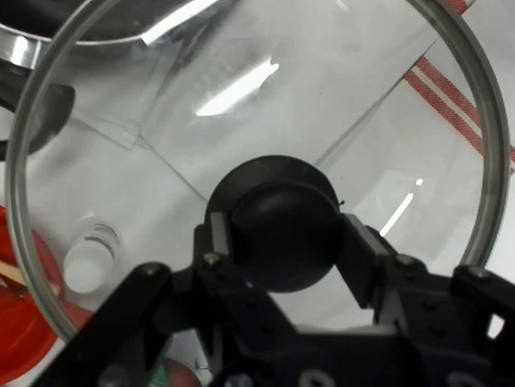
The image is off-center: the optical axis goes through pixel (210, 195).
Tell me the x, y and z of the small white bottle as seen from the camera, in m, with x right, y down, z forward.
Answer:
(-0.089, 0.043, 0.307)
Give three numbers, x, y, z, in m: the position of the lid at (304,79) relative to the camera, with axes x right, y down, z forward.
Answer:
(0.082, -0.099, 0.338)
